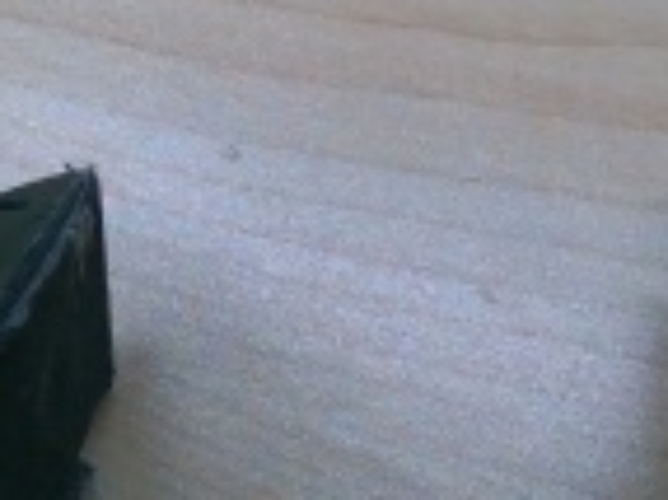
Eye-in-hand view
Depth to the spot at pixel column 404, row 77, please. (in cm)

Approx. 12.2 cm

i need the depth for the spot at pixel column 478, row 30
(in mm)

Approx. 125 mm

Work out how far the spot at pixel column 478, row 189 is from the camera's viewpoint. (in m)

Approx. 0.115 m

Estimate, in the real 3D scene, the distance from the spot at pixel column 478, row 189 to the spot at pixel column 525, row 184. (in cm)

Approx. 0.5 cm

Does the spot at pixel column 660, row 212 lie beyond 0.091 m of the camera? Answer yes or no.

Yes

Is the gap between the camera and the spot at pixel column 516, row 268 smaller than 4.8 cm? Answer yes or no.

No

